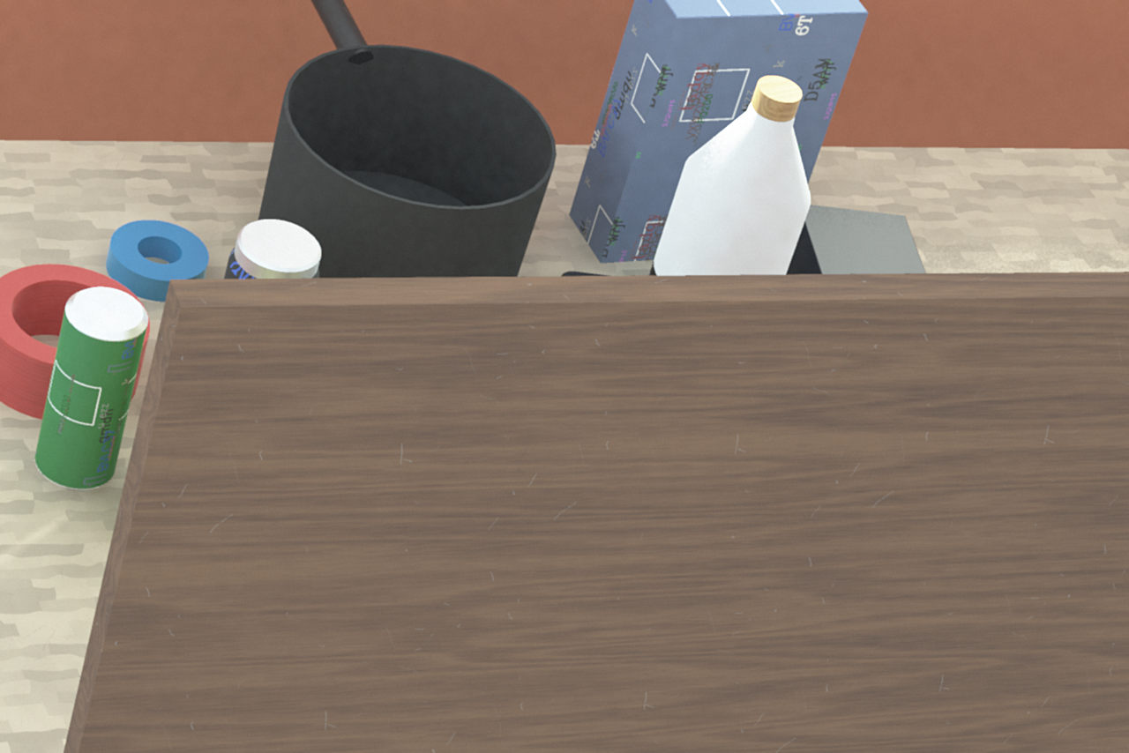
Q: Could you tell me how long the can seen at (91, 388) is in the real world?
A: 14cm.
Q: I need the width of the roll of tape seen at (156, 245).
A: 7cm.
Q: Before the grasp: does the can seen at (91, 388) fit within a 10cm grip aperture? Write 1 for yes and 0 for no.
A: 1
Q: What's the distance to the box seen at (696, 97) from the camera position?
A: 263cm.
